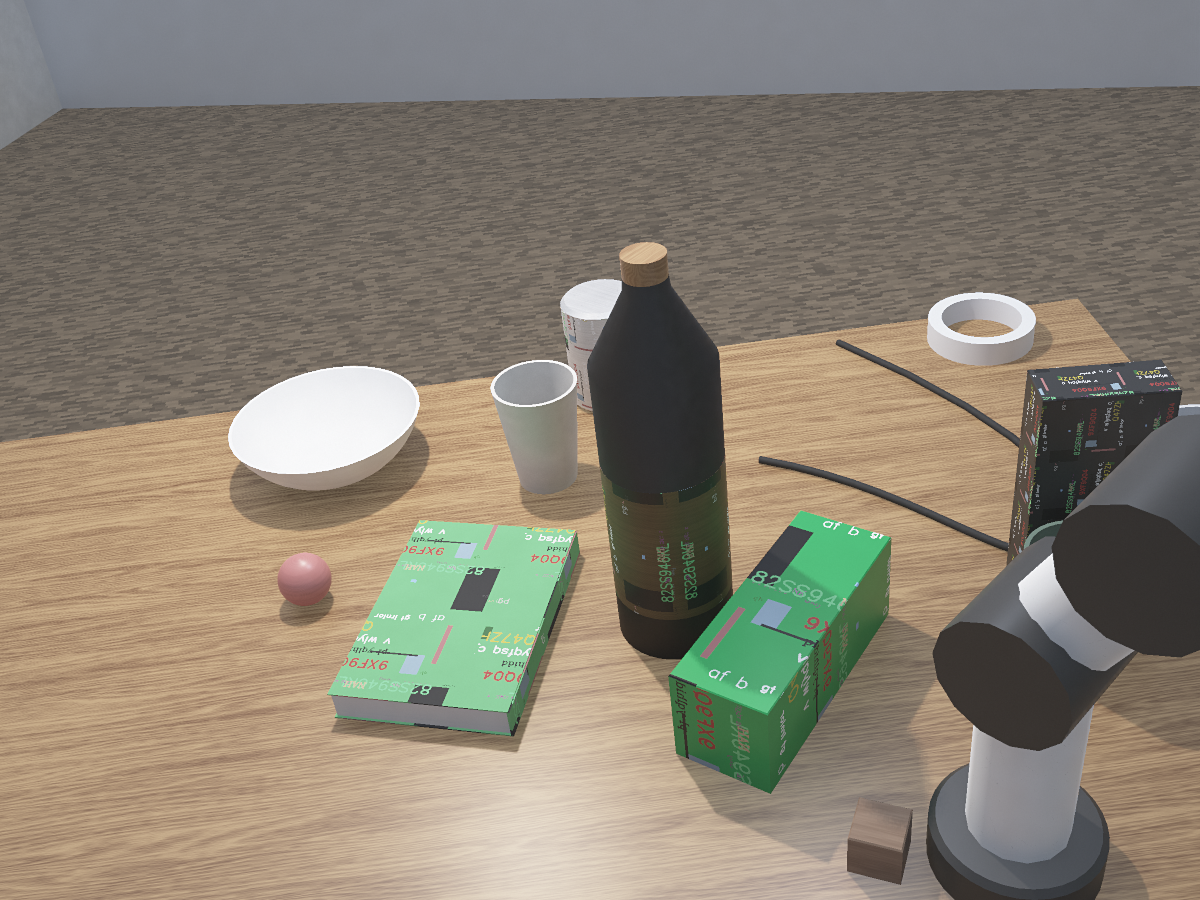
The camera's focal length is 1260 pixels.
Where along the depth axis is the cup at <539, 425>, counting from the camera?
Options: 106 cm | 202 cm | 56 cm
106 cm
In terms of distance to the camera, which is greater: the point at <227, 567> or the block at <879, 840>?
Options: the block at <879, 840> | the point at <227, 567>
the point at <227, 567>
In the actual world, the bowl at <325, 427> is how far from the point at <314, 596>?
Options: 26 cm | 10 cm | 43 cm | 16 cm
26 cm
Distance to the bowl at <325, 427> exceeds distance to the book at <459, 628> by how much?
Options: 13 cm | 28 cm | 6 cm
28 cm
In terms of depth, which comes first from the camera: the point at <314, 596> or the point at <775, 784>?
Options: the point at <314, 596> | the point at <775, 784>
the point at <775, 784>
